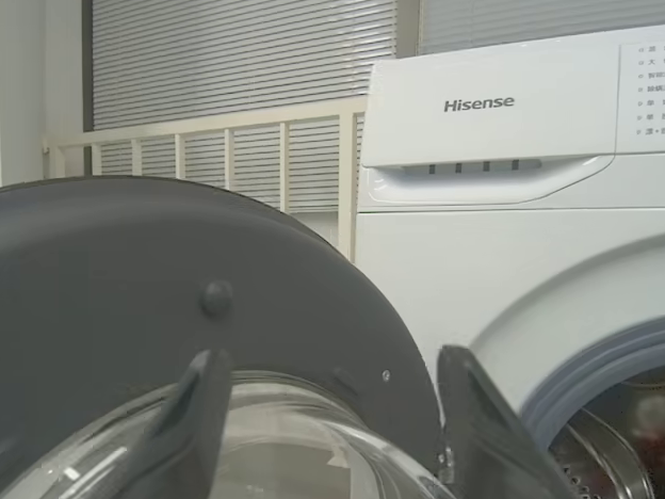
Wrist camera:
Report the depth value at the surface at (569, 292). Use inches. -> 15.6
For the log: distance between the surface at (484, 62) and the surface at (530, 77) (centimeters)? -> 3.8
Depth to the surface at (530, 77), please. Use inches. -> 16.0
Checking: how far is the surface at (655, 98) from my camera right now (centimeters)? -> 36.8
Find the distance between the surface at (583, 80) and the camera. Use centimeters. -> 39.1
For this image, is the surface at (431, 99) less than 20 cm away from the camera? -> No
